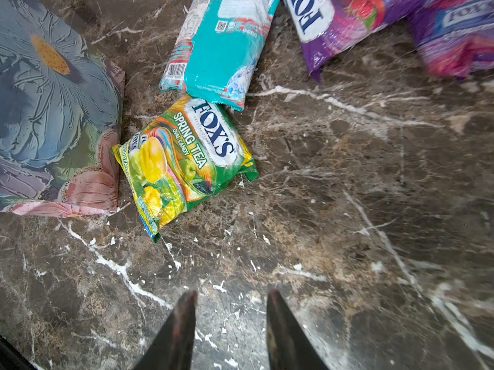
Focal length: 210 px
[request] gripper stays still: does the green packet at (182, 159) need to go right to line up with it? Yes or no?
[reply] Yes.
[request] Would the teal packet at (221, 39) be too far for the gripper if its fingertips can move just 100 millimeters? Yes or no?
[reply] Yes.
[request] Should the green packet at (182, 159) go down or up in the frame in order to reach the teal packet at (221, 39)?
[reply] Up.
[request] Picture the gripper moving 300 millimeters forward the way it points: would its fingertips end up short of the green packet at (182, 159)? Yes or no?
[reply] No.
